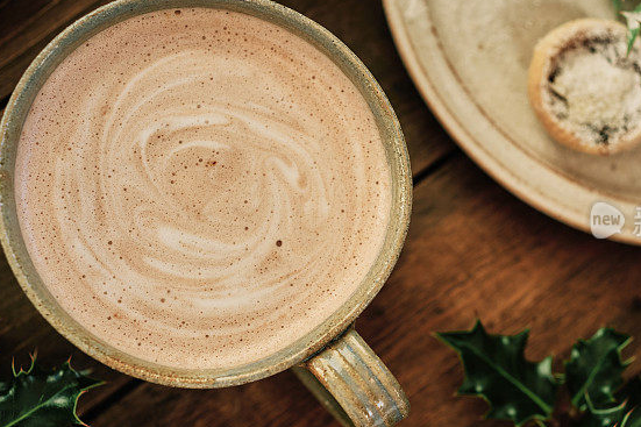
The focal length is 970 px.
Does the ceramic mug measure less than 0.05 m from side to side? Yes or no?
No.
